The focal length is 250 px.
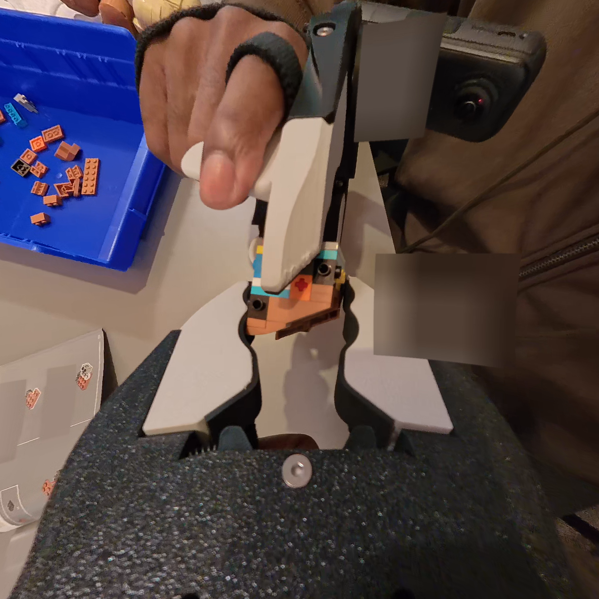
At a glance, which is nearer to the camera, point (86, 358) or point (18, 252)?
point (86, 358)

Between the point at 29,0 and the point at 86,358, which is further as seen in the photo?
the point at 29,0

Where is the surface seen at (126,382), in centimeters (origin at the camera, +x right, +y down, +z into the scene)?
(-5.0, 2.4, 7.3)

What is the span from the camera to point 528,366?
21.6 cm

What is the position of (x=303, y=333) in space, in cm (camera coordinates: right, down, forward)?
(0.4, 3.8, 27.7)

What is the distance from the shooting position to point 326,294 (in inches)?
3.66

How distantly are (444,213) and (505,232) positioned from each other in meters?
0.075

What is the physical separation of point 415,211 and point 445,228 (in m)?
0.070

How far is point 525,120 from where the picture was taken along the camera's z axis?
195 millimetres

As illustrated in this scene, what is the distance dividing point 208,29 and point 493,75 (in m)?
0.132

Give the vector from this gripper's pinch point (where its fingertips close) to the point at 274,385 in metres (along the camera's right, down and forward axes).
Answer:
(-0.027, 0.102, 0.127)

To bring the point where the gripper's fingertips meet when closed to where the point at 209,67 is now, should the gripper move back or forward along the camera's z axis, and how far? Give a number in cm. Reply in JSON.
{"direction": "back", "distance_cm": 3.8}

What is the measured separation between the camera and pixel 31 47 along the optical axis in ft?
0.836

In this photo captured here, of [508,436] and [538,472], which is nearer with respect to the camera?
[508,436]

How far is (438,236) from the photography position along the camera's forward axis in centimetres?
29.0

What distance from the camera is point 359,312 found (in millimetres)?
101

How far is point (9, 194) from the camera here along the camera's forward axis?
31.6cm

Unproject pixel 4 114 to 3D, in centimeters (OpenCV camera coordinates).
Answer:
(-39.2, -24.7, 33.4)

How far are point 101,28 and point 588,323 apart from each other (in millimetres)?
455

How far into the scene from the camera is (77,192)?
0.306 m

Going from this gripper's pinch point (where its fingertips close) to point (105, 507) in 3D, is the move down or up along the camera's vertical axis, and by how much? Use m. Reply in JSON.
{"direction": "down", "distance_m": 0.049}

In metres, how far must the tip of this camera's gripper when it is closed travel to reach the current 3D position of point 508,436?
0.107

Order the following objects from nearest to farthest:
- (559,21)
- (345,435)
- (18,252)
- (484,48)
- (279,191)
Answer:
(279,191), (484,48), (559,21), (345,435), (18,252)

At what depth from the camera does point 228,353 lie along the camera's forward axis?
82 millimetres

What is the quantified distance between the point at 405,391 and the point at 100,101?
0.441m

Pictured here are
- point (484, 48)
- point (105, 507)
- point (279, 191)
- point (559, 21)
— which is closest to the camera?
point (105, 507)

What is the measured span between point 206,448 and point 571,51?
0.302 metres
